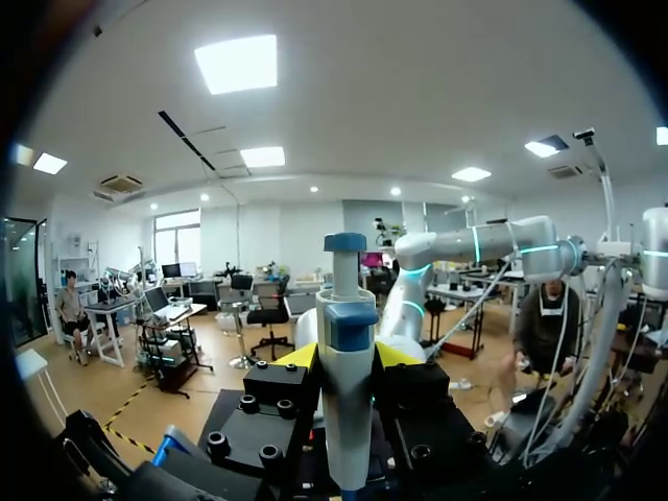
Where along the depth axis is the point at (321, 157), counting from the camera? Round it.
about 3.1m
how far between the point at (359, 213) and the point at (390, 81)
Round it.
about 4.1m
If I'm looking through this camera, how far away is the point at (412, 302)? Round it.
about 0.5m
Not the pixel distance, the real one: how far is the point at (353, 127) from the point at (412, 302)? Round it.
about 2.4m
